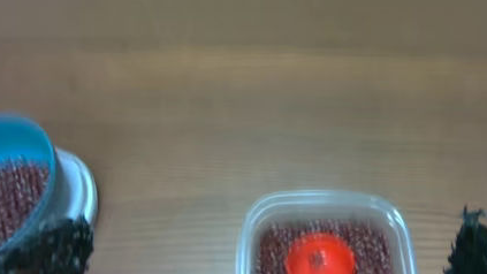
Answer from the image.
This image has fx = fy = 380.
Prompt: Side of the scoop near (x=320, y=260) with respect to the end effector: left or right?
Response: Right

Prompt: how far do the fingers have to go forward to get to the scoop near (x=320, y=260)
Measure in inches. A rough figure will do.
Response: 8 in

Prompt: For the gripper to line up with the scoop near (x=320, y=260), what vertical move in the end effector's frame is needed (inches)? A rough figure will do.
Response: Down 9 in

